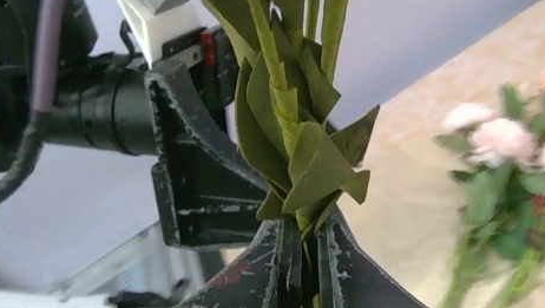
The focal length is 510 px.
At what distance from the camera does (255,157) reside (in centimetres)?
11.6

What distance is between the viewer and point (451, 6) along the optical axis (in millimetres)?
796

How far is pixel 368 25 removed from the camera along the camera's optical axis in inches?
30.42

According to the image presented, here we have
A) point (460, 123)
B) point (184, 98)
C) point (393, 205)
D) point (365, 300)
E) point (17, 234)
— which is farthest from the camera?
point (17, 234)

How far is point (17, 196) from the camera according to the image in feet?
2.487

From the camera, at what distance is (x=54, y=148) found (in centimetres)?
73.6

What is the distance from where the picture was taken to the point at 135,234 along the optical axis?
852 mm

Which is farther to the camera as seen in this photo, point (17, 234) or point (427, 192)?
point (17, 234)

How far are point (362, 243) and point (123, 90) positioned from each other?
0.394m

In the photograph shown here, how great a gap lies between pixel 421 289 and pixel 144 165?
0.454 m

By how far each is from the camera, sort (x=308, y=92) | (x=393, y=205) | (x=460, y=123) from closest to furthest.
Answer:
(x=308, y=92) → (x=460, y=123) → (x=393, y=205)

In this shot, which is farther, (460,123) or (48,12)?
(460,123)

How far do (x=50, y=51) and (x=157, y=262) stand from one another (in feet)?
1.772

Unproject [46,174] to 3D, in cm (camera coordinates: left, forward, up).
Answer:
(31.6, 75.3, -2.8)

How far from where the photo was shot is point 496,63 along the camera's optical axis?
71.7 centimetres

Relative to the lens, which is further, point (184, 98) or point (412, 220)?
point (412, 220)

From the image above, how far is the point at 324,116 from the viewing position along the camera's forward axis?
11.0cm

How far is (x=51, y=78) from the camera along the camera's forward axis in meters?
0.300

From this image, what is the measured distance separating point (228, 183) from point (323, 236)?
0.160 m

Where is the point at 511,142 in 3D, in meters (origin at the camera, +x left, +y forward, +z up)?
(-0.250, 0.510, 0.012)

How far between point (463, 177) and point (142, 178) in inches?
18.73

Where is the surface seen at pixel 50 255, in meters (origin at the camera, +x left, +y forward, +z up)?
(0.340, 0.826, -0.156)

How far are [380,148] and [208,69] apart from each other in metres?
0.451
